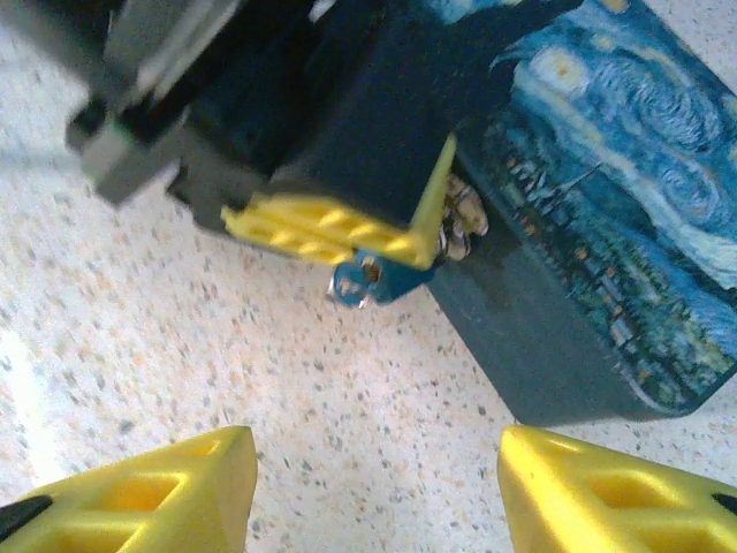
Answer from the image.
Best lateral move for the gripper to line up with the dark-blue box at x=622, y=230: right.
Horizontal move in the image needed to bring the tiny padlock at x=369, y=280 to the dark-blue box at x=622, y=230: right.
